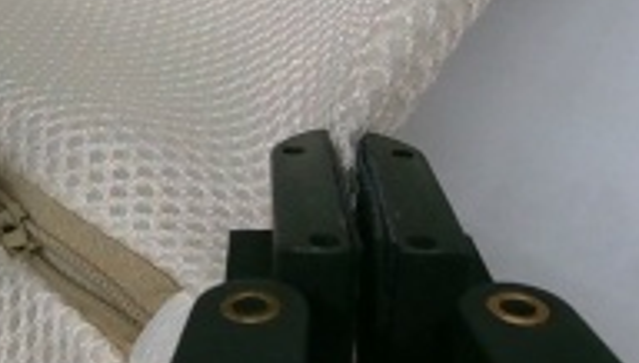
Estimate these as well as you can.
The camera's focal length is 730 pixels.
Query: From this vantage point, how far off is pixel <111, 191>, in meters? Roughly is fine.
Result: Approx. 0.12 meters
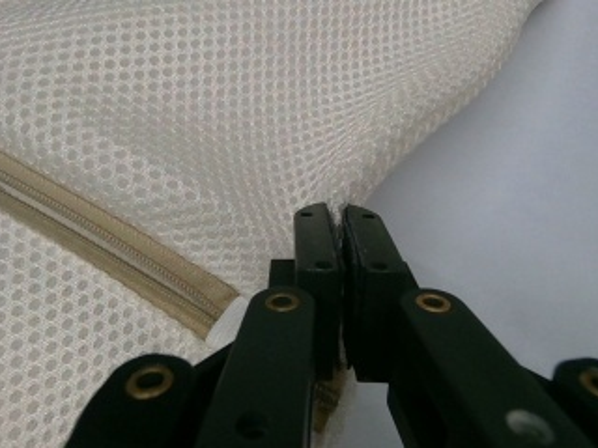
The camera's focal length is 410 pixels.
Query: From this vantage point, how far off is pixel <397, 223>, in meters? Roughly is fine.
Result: Approx. 0.15 meters
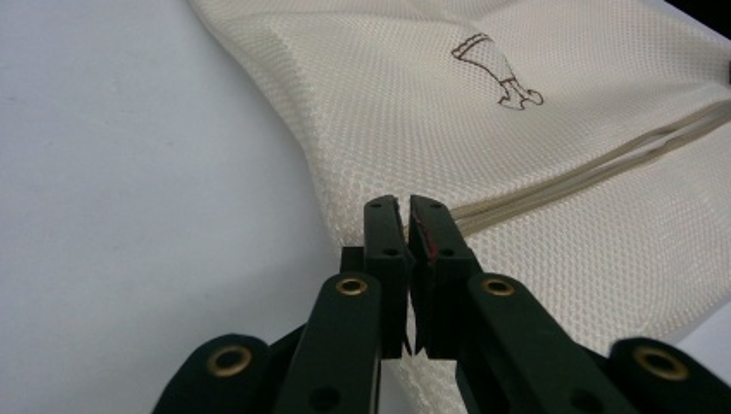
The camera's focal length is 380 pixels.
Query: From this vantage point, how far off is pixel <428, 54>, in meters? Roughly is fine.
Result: Approx. 0.27 meters
